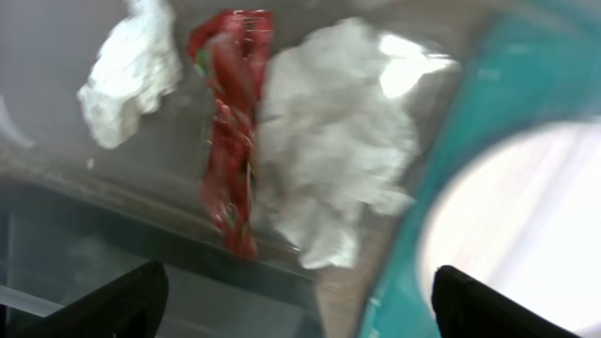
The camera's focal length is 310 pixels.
To center the red wrapper on the gripper's axis, what sideways and vertical motion is required? Reply in plain English.
=> In the wrist camera view, aligning the jaws with the red wrapper takes a move of 3.7 cm left and 6.3 cm up.
How far left or right should I steer the arm to line up with the white tissue wad near (x=134, y=76)? Reply in plain English.
=> The off-center distance of the white tissue wad near (x=134, y=76) from the gripper centerline is 8.9 cm left.
Gripper-frame vertical error to the white tissue wad near (x=134, y=76)? Reply in plain English.
=> The end-effector-frame vertical offset from the gripper line to the white tissue wad near (x=134, y=76) comes out to 4.6 cm up.
how far do I still have to push forward to be even with the red wrapper
Reply in plain English.
=> The remaining forward travel before the fingers are even with the red wrapper is 10.0 cm.
